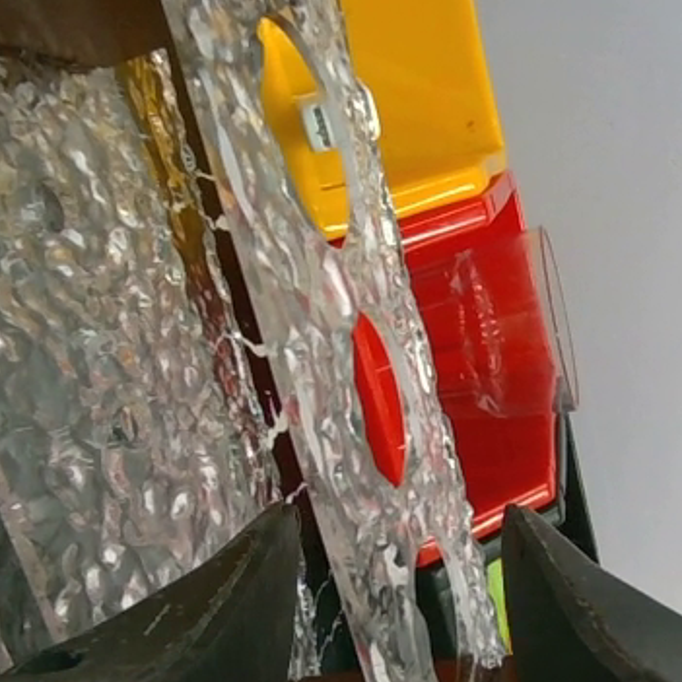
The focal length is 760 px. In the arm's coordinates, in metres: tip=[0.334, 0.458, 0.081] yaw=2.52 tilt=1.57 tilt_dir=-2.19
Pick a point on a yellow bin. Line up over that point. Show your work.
Yellow bin: pixel (410, 12)
Spot straight below the gripper: (402, 526)
Error right in the picture ≈ 0.022 m
Error up in the picture ≈ 0.310 m
Picture right, in the arm's axes = (cos(yaw), sin(yaw)) = (cos(2.52), sin(2.52)) = (-0.813, 0.582)
Picture up, in the arm's axes = (-sin(yaw), cos(yaw)) = (-0.582, -0.813)
Move = error right × picture right + error up × picture up = 0.022 × (-0.813, 0.582) + 0.310 × (-0.582, -0.813) = (-0.198, -0.239) m
Target = tip + move = (0.334, 0.458) + (-0.198, -0.239) = (0.136, 0.219) m
Length of the move = √((-0.198)² + (-0.239)²) = 0.310 m
Lined up to begin with (within 0.02 m)? 0.310 ≥ 0.02, so no
